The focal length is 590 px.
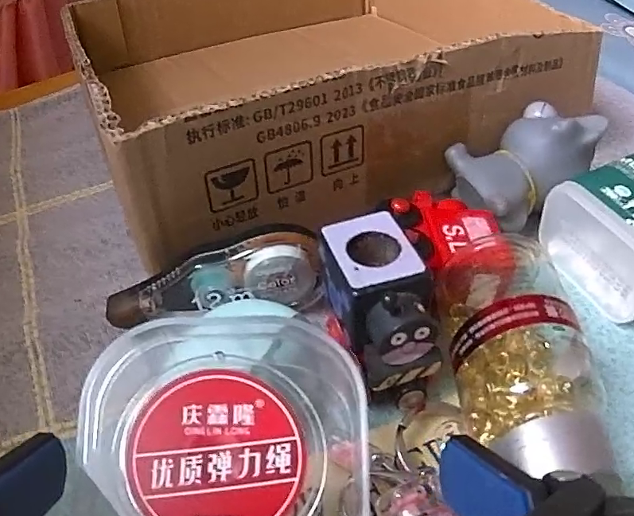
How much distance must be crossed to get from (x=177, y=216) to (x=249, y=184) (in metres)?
0.03

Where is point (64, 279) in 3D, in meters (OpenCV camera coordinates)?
(-0.112, 0.008, 0.248)

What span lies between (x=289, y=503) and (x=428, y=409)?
0.257ft

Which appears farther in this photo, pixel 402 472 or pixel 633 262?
pixel 633 262

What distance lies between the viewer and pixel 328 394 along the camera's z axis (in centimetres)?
14.0

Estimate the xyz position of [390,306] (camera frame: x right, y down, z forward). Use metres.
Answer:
(0.021, 0.014, 0.170)

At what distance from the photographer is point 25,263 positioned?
0.26 metres

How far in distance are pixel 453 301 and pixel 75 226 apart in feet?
0.60

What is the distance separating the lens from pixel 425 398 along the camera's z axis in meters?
0.19

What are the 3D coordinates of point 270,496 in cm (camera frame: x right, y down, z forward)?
(-1.0, 5.4, 12.6)

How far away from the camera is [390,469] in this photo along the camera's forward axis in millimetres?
167

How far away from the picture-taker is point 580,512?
81 millimetres

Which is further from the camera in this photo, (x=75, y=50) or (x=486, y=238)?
(x=75, y=50)

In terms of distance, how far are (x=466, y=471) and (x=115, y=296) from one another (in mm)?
149

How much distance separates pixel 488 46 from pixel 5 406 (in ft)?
0.80

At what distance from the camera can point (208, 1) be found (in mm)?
404

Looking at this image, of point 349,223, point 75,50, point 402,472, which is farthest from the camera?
point 75,50

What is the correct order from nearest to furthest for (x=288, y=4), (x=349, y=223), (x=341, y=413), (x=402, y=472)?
(x=341, y=413), (x=402, y=472), (x=349, y=223), (x=288, y=4)

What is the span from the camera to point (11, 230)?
10.86 inches

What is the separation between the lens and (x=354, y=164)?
9.52 inches

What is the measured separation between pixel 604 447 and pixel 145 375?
0.12 meters

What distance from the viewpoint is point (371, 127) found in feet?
0.77

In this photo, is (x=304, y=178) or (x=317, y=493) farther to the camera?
(x=304, y=178)
